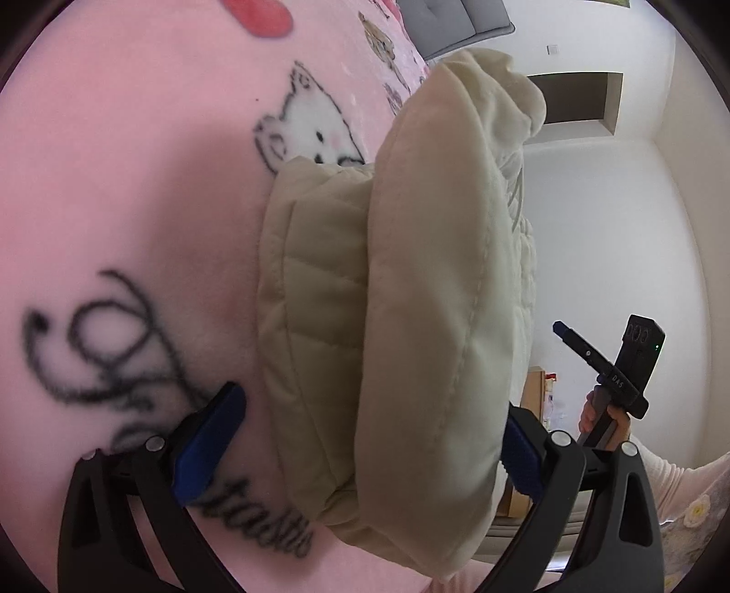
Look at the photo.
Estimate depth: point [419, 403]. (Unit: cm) 7.0 cm
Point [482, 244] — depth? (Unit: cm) 6.7 cm
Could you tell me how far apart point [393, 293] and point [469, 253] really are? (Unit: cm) 2.3 cm
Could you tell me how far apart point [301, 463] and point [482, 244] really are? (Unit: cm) 10.2 cm
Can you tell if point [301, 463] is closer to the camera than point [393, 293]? no
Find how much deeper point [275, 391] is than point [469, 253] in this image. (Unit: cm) 3.2 cm
